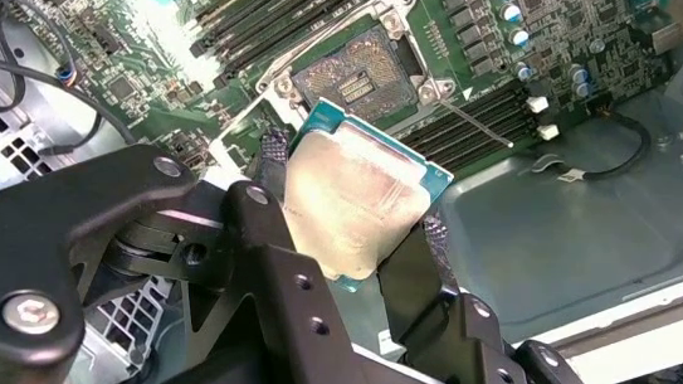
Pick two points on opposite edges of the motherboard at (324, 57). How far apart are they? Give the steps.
Physical span: about 33.7 cm
Endpoints: (77, 57), (663, 57)
Apparent span = 663 - 77 = 586 px
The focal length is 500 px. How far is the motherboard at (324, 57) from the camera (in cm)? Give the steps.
Depth = focal length * physical span / apparent span = 500 * 33.7 / 586 = 28.8 cm
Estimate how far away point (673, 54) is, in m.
0.27
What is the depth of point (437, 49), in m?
0.28
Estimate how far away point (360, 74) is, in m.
0.29
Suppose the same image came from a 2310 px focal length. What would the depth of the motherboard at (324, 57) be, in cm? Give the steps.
Depth = focal length * physical span / apparent span = 2310 * 33.7 / 586 = 132.8 cm
